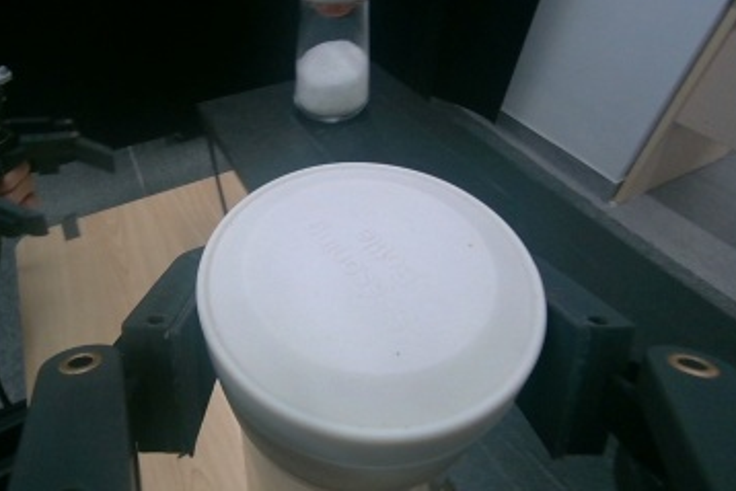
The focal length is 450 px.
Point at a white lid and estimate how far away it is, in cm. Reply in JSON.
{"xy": [369, 296], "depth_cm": 8.2}
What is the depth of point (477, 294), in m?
0.082
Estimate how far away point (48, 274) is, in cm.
66.0
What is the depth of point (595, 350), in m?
0.076
